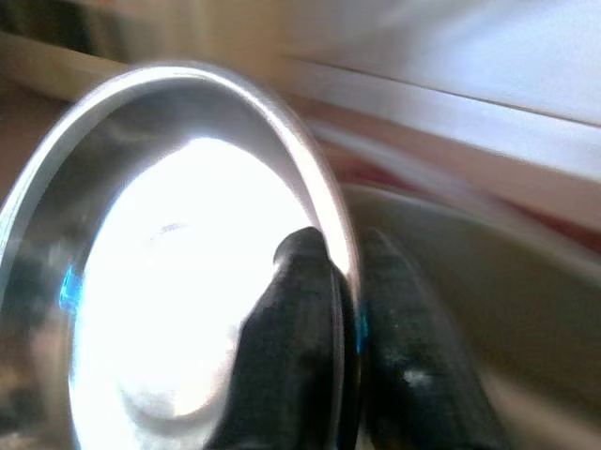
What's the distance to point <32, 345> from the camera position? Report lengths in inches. 6.2
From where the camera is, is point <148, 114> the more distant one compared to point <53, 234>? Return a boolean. false
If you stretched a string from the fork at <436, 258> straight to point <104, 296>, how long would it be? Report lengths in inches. not found
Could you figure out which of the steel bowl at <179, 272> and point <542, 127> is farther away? point <542, 127>
